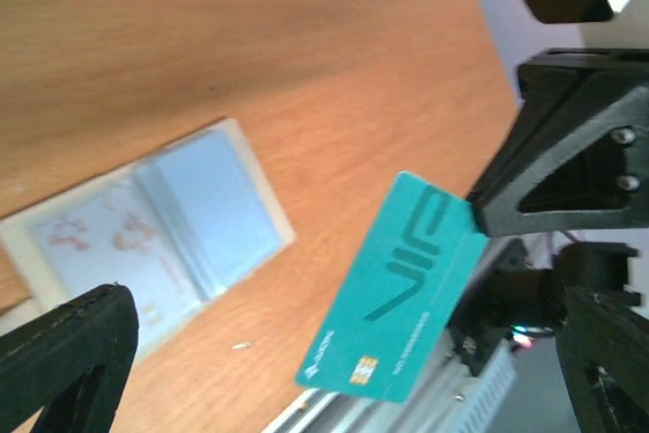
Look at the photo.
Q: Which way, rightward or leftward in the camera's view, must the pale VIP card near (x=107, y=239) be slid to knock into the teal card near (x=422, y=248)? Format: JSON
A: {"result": "rightward"}
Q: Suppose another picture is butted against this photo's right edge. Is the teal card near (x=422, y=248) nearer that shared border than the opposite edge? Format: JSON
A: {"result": "yes"}
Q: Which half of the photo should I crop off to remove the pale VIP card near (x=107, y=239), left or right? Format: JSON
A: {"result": "left"}
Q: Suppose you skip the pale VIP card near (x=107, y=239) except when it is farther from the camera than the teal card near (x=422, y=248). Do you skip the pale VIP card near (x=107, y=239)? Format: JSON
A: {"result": "no"}
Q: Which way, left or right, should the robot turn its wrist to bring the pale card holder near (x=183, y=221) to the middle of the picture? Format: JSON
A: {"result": "left"}
